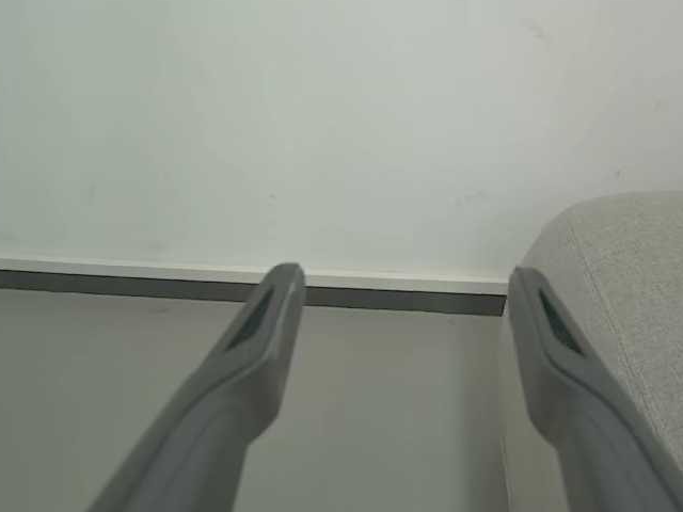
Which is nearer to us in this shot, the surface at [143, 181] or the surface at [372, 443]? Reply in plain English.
Measured from the camera, the closer of the surface at [143, 181] and the surface at [372, 443] is the surface at [372, 443].

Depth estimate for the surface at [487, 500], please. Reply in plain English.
Along the camera's viewing axis, the surface at [487, 500] is 0.563 meters out.

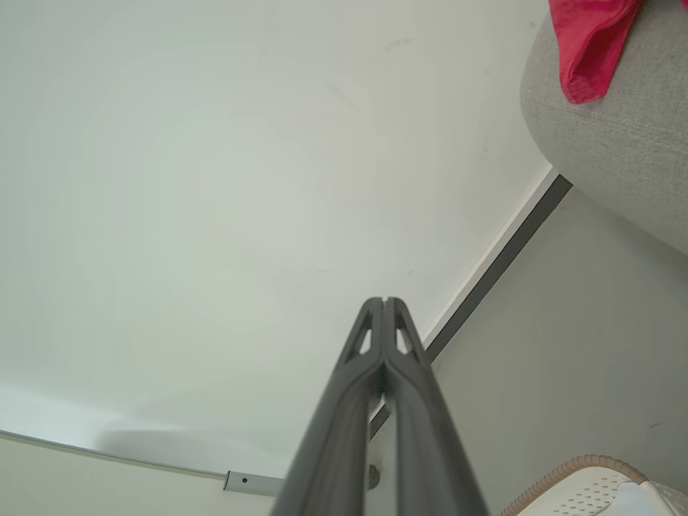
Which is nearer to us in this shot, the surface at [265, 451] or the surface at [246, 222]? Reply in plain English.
Measured from the camera, the closer of the surface at [265, 451] and the surface at [246, 222] is the surface at [246, 222].

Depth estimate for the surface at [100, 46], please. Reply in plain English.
Along the camera's viewing axis, the surface at [100, 46] is 0.557 meters out.

